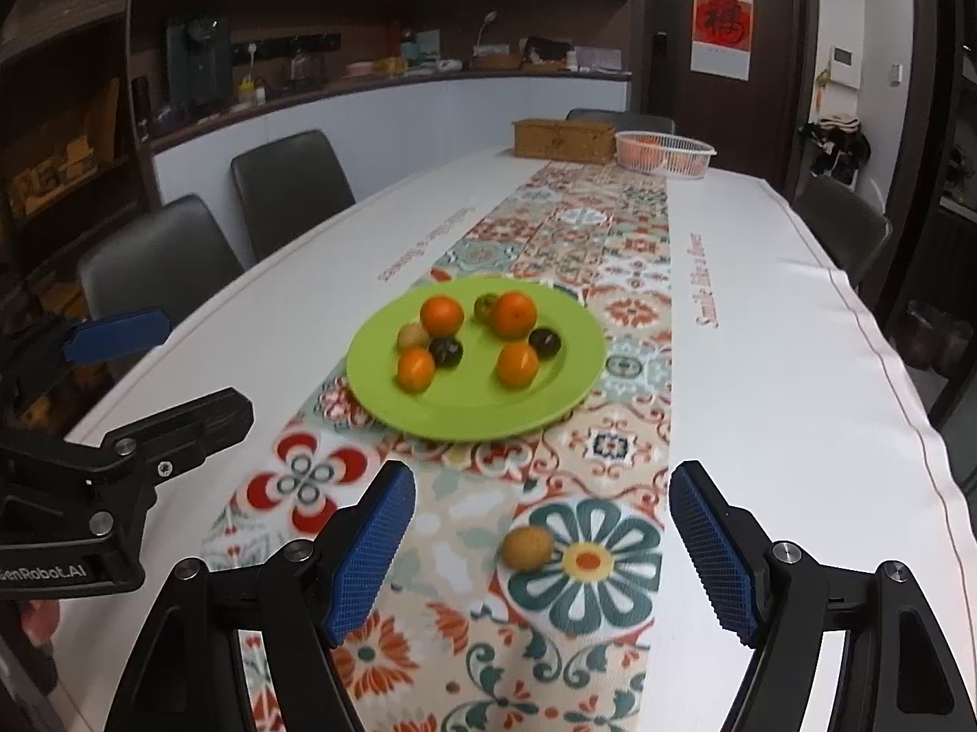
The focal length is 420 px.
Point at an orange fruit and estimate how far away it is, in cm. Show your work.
Pixel: (515, 313)
Edge pixels: (491, 315), (537, 315)
Size in pixels = 537 - 491 = 46 px
Real size ≈ 3.9 cm
Depth = focal length * real size / size in pixels = 420 * 3.9 / 46 = 35.6 cm
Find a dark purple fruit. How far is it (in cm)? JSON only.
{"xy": [545, 340], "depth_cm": 34.3}
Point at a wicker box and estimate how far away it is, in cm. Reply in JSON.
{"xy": [542, 139], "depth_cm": 99.3}
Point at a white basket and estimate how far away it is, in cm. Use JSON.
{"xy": [640, 151], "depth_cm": 92.8}
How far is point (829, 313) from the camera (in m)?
0.447
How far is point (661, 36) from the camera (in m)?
1.769
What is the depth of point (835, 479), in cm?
25.5
